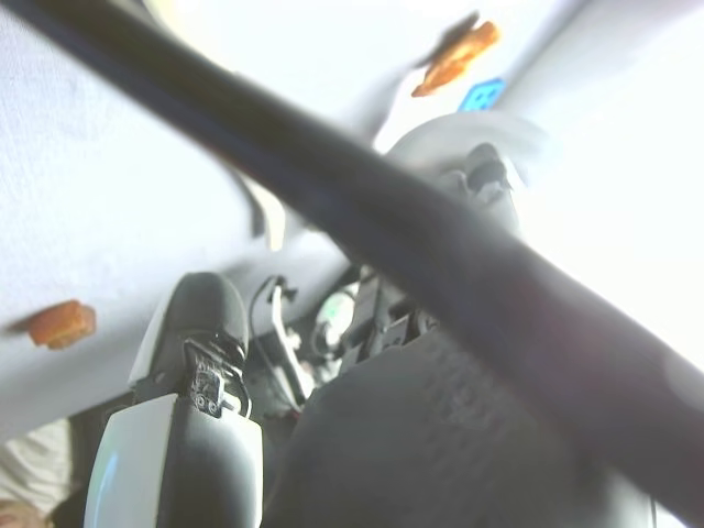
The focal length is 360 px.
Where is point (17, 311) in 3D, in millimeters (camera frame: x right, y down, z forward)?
(-287, 31, 281)

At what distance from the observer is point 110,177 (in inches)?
8.67

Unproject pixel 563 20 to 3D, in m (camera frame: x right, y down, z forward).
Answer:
(0.185, -0.246, 0.341)

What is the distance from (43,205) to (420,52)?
10.87 inches

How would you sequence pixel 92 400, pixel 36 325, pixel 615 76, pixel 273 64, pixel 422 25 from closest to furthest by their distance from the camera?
pixel 273 64, pixel 422 25, pixel 36 325, pixel 615 76, pixel 92 400

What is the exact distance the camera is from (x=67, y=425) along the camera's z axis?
571 millimetres

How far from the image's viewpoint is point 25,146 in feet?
0.571

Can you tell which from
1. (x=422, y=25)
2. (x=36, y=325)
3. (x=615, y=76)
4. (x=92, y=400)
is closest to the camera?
(x=422, y=25)

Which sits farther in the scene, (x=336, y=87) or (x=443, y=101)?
(x=443, y=101)

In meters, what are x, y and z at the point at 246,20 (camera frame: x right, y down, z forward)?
(-0.064, -0.129, 0.179)

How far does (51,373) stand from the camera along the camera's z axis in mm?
412

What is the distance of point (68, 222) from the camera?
23.3 cm

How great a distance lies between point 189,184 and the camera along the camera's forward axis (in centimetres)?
26.6

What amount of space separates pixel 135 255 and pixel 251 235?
0.114m

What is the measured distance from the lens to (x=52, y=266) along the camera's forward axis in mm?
260

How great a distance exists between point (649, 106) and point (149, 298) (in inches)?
22.04

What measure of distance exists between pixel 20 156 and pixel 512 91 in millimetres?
442

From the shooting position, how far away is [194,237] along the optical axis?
0.333 metres

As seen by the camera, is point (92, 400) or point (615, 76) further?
point (92, 400)

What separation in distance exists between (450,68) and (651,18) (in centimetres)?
20.3

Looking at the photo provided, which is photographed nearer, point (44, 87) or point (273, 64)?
point (44, 87)

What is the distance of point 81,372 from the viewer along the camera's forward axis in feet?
1.515

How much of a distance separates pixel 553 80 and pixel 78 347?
0.603 meters
